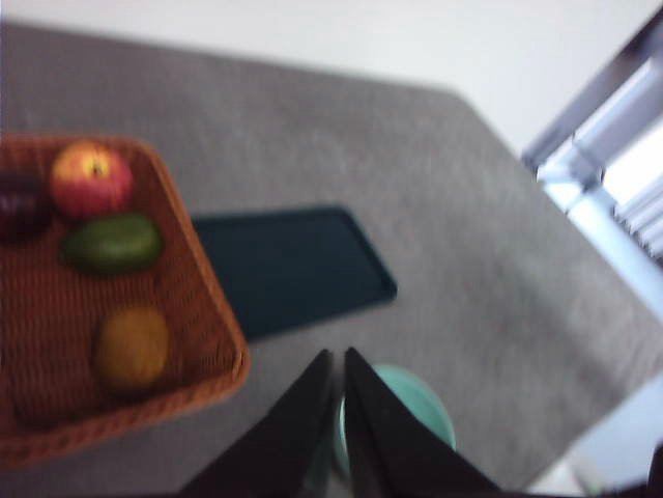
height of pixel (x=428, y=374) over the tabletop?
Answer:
roughly 0.0 centimeters
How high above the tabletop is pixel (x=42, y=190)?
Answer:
roughly 6.3 centimeters
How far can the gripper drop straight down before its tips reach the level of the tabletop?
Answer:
roughly 31.0 centimeters
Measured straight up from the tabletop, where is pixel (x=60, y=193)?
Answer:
roughly 5.9 centimeters
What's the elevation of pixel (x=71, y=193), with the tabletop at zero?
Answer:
roughly 6.4 centimeters
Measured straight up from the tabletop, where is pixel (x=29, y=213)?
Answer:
roughly 5.3 centimeters
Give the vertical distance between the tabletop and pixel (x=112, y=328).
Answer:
roughly 5.7 centimeters
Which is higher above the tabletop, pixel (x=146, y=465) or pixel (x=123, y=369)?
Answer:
pixel (x=123, y=369)
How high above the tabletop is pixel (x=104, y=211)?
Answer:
roughly 5.6 centimeters
